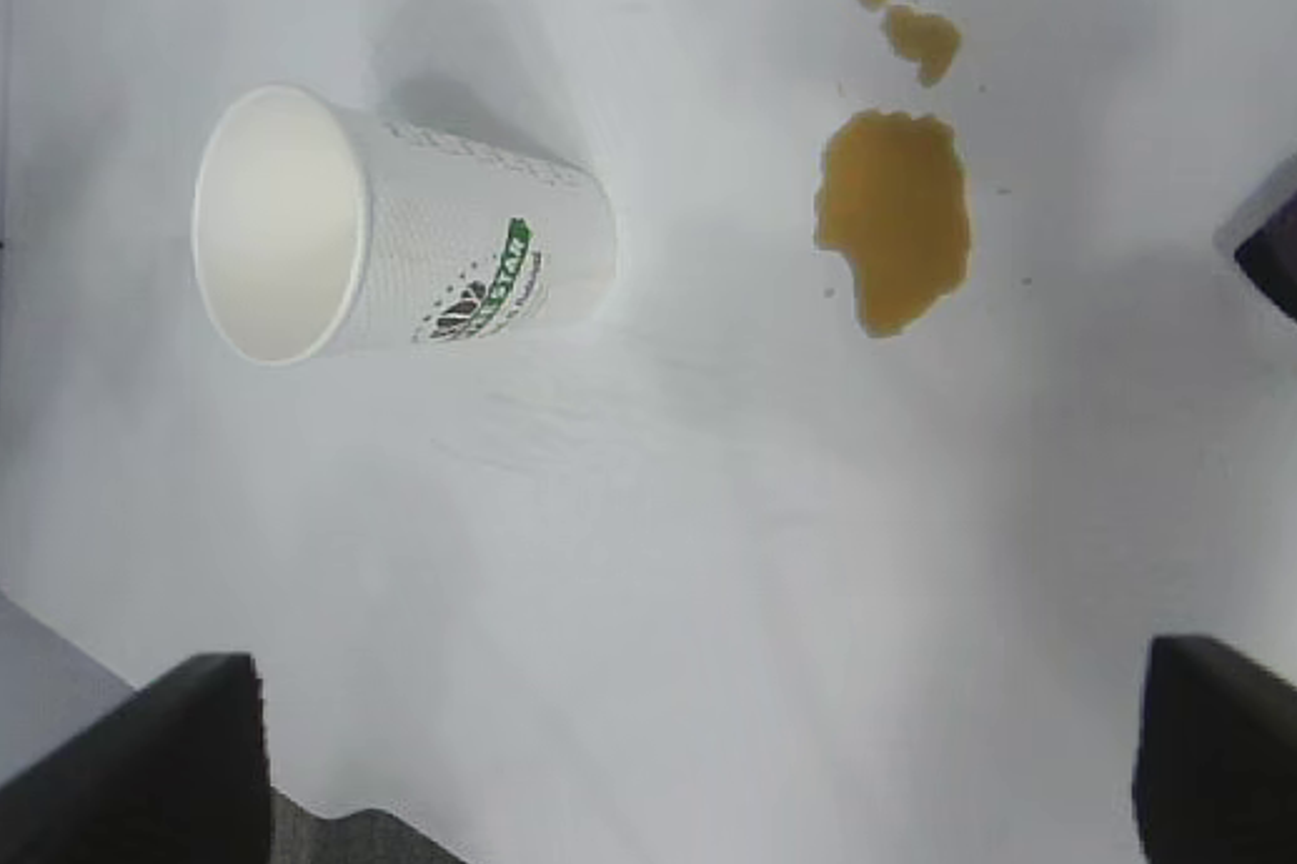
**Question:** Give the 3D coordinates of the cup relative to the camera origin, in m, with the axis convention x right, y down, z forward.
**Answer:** (-0.073, -0.048, 0.335)

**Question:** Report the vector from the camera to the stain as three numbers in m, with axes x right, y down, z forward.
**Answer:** (0.061, -0.055, 0.364)

